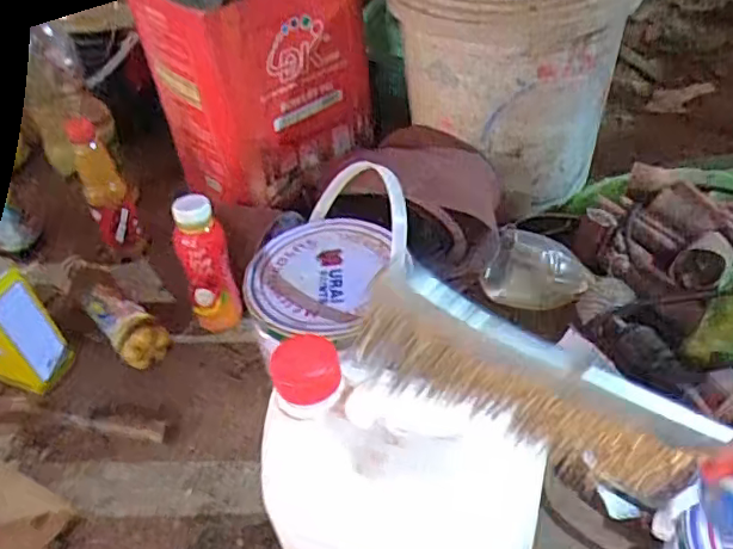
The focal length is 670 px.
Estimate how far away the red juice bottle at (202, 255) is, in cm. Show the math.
Edges: (185, 194), (225, 330)
Real span ≈ 17.1 cm
Span in pixels = √((225 − 185)² + (330 − 194)²) = 142 px
Distance from the camera = focal length × real span ÷ span in pixels = 670 × 17.1 ÷ 142 = 80.7 cm
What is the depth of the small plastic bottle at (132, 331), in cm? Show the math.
Edges: (91, 288), (162, 359)
Real span ≈ 12.5 cm
Span in pixels = √((162 − 91)² + (359 − 288)²) = 100 px
Distance from the camera = focal length × real span ÷ span in pixels = 670 × 12.5 ÷ 100 = 83.8 cm
